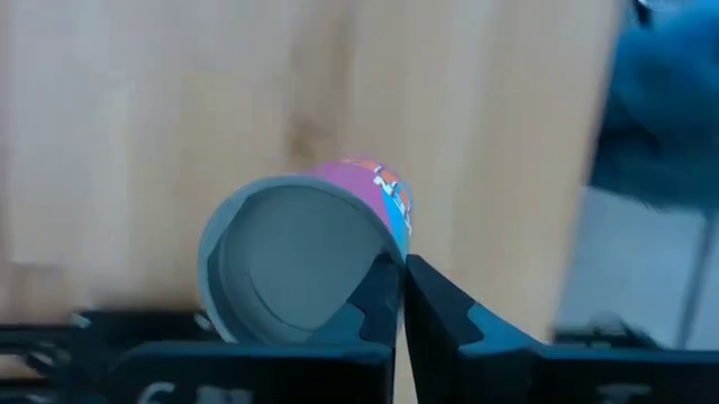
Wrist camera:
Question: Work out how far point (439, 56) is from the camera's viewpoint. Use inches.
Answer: 9.7 inches or so.

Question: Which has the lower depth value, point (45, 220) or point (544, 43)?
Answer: Should be point (544, 43).

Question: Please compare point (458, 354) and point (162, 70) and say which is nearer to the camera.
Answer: Should be point (458, 354).

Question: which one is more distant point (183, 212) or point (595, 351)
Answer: It would be point (183, 212).

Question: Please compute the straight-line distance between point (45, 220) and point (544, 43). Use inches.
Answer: My estimate is 17.8 inches.

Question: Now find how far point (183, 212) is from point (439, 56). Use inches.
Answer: approx 11.1 inches

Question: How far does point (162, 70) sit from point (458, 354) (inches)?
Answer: Best guess: 14.8 inches.

